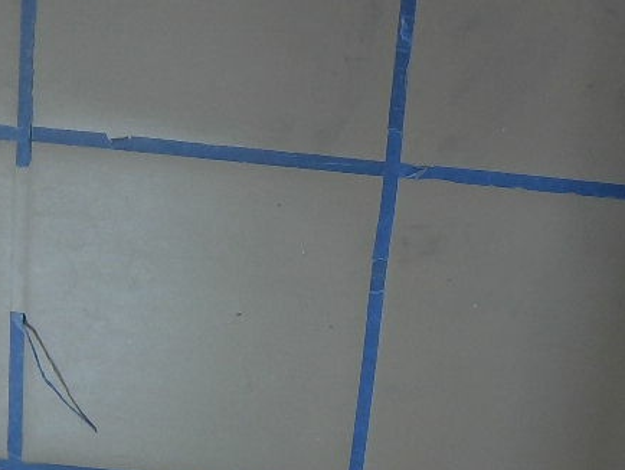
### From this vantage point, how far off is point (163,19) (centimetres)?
44

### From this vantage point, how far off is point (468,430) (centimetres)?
47

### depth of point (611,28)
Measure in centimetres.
43

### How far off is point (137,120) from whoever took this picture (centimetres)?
45

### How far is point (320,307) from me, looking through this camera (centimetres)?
46

